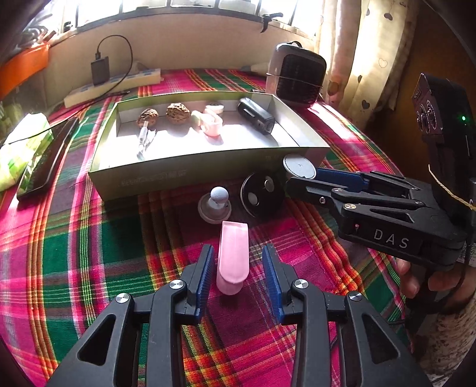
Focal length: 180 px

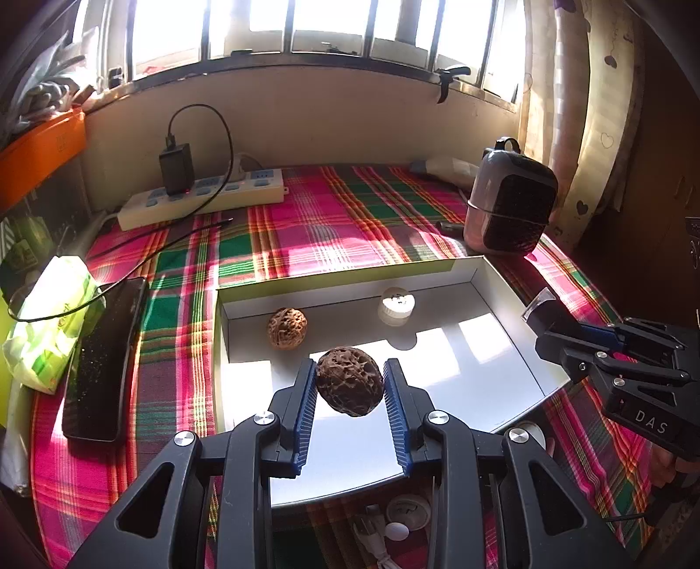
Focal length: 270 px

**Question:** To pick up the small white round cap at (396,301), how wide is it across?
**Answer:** My estimate is 1.0 inches.

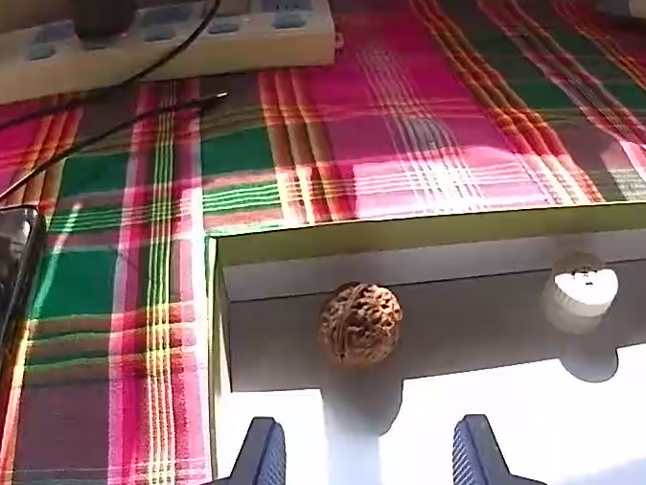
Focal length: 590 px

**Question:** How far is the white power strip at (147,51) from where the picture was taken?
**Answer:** It's roughly 13.1 inches from the lens.

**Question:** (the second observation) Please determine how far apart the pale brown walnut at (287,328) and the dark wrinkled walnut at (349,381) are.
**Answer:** I'd say 3.4 inches.

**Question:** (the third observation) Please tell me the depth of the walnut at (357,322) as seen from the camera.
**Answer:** Approximately 7.6 inches.

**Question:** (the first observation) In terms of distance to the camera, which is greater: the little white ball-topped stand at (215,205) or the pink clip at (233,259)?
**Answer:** The little white ball-topped stand is the farther one.

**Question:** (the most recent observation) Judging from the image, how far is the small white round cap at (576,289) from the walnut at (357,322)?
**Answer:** I get 3.3 inches.

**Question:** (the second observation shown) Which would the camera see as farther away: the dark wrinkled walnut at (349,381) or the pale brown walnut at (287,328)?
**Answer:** The pale brown walnut is farther.

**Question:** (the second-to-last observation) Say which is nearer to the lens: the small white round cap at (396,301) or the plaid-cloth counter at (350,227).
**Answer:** The small white round cap.

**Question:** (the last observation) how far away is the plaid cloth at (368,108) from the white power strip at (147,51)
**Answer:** I'd say 5.8 inches.

